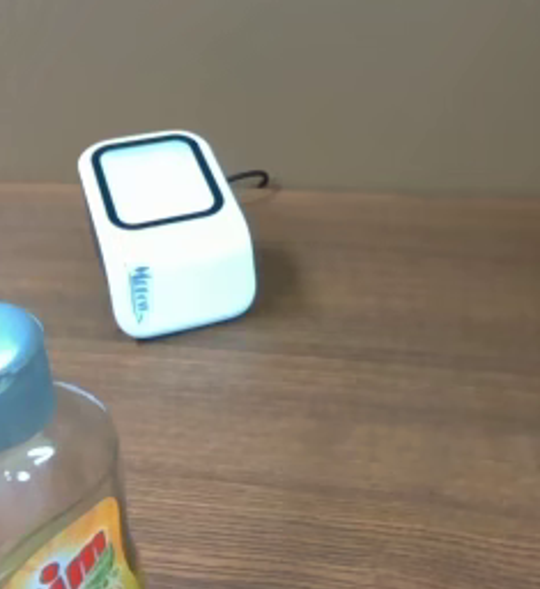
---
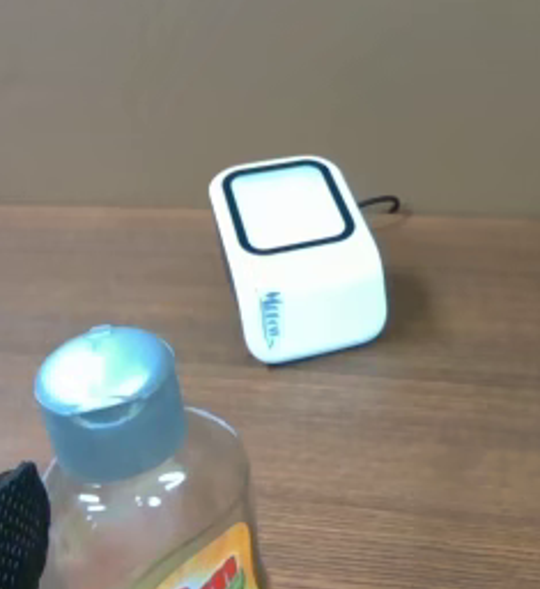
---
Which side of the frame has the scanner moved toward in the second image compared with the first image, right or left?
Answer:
Right.
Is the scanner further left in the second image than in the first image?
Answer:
No.
